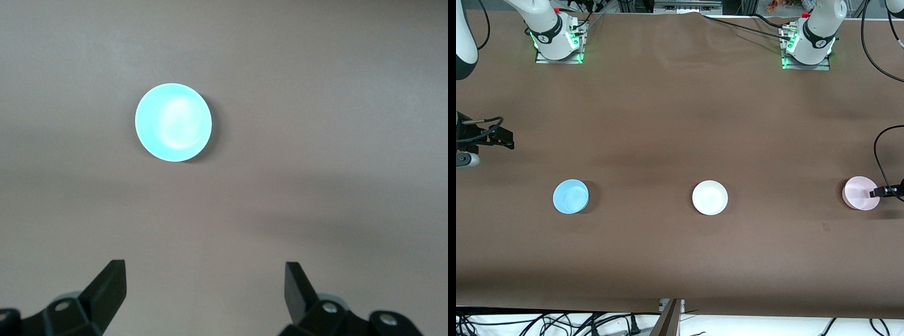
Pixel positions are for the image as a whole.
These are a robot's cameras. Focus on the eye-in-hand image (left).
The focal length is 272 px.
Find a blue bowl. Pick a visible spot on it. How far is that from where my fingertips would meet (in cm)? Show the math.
Where the fingertips would meet: at (208, 267), depth ≈ 16.4 cm
Blue bowl: at (173, 123), depth ≈ 45.2 cm
Ahead = object depth − fingertip depth = 45.2 − 16.4 = 28.8 cm
Right of the fingertips ≈ -7.7 cm
Down from the fingertips ≈ -13.7 cm
Distance = √(ahead² + right² + down²) = √(28.8² + (-7.7)² + (-13.7)²) = 32.8 cm
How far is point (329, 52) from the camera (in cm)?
42.5
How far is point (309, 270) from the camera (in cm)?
49.9
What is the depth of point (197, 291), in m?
0.521
